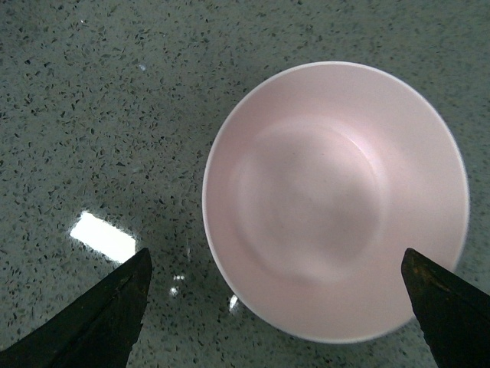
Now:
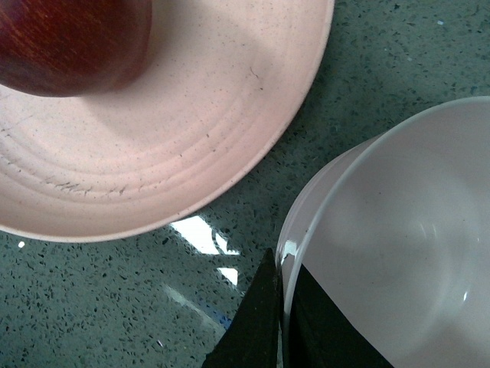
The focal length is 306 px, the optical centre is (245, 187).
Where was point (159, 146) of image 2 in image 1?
out of view
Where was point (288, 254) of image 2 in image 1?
on the gripper
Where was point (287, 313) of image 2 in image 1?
on the gripper
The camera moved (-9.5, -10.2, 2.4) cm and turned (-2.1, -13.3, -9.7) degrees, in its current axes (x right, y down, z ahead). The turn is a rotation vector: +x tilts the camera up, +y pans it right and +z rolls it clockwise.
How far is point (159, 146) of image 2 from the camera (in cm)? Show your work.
In image 1: out of view, so can't triangulate
Depth ~ 15.4 cm
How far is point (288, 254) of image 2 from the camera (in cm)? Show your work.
In image 1: it moves with the camera, so can't triangulate
Depth ~ 8.8 cm
